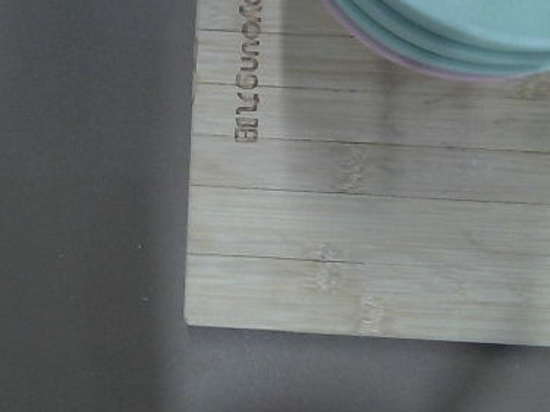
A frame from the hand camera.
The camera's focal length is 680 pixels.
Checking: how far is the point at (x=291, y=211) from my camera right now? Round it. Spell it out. thirty centimetres
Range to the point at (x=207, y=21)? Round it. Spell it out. twenty-nine centimetres
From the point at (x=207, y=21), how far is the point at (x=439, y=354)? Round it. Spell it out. nineteen centimetres
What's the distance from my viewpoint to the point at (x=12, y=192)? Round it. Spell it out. thirty-one centimetres
